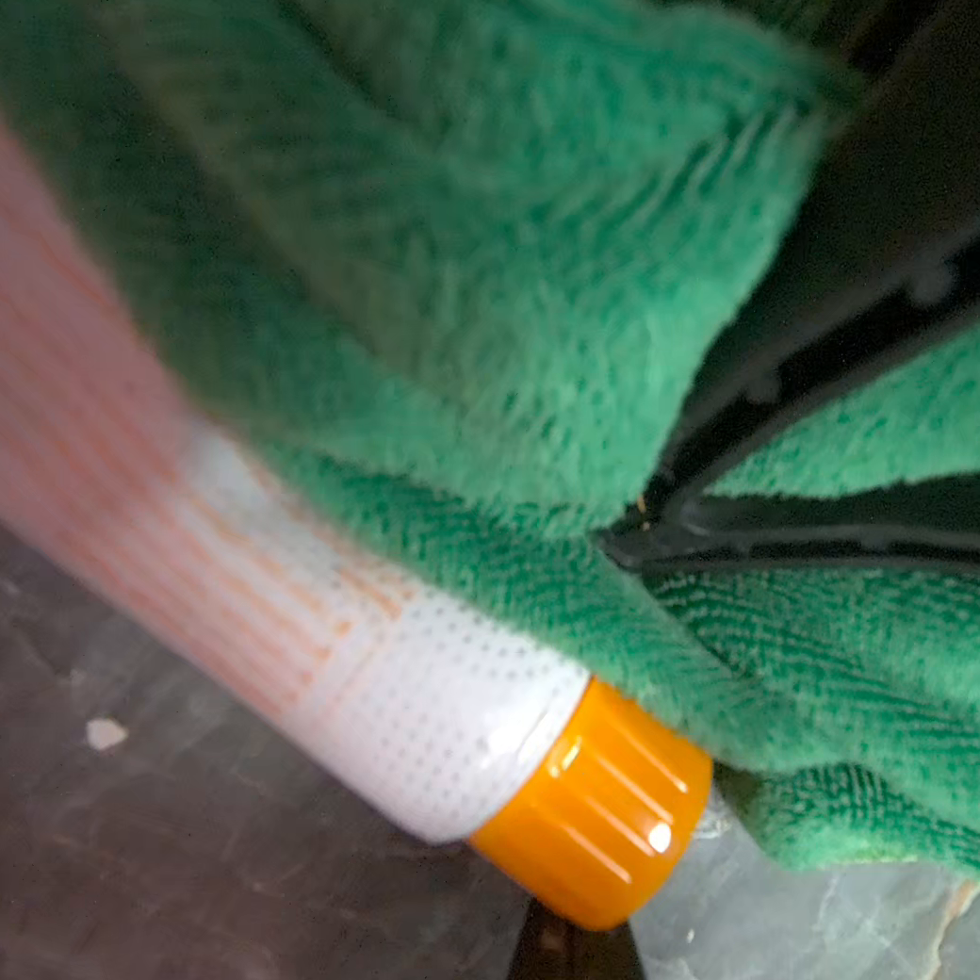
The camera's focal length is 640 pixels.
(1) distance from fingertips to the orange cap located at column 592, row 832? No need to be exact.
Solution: 0.03 m
